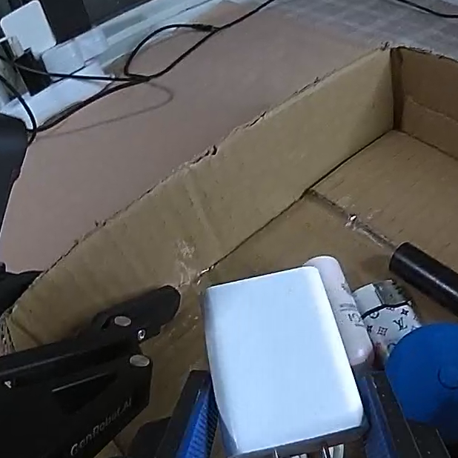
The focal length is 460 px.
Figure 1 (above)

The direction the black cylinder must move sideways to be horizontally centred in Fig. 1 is left.
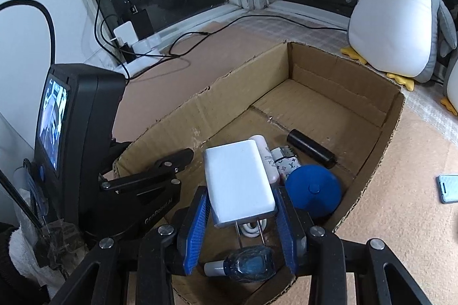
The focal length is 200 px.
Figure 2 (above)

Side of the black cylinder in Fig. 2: right.
